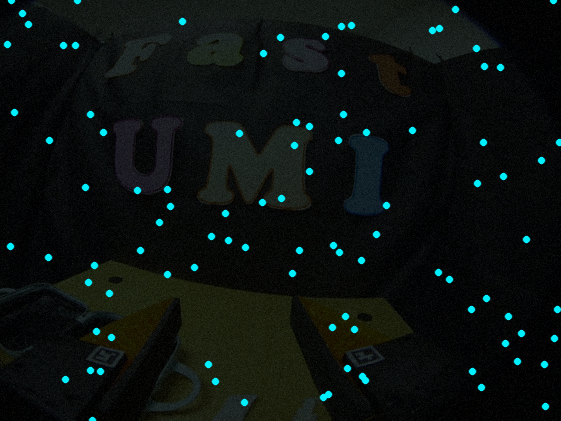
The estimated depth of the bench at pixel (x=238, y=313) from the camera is fifty-nine centimetres.
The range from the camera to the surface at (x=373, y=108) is seventy-six centimetres.
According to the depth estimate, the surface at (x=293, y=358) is forty-one centimetres from the camera.
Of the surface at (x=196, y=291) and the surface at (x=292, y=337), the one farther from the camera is the surface at (x=196, y=291).
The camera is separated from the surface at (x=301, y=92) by seventy-five centimetres.
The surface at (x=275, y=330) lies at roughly fifty-three centimetres from the camera.
